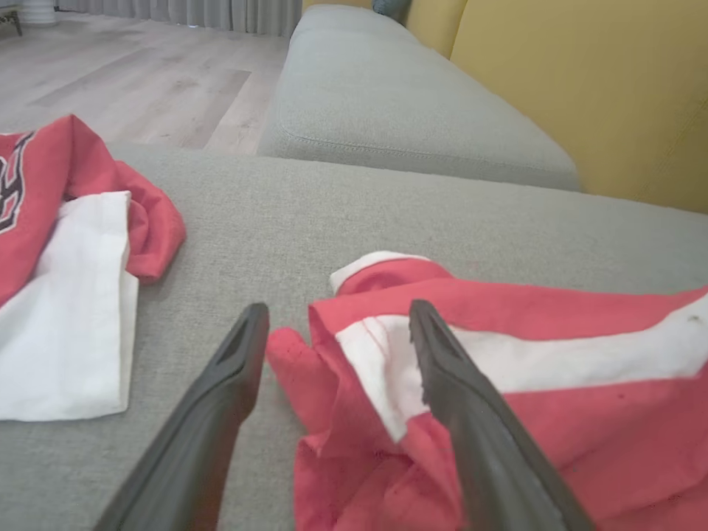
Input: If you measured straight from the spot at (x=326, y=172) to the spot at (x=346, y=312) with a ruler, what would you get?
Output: around 9.8 in
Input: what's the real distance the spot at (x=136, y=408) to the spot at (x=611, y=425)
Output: around 7.5 in
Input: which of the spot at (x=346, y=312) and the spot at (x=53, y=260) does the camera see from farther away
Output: the spot at (x=53, y=260)
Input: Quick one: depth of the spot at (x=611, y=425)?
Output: around 5.0 in
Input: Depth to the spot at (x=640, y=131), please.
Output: around 23.3 in
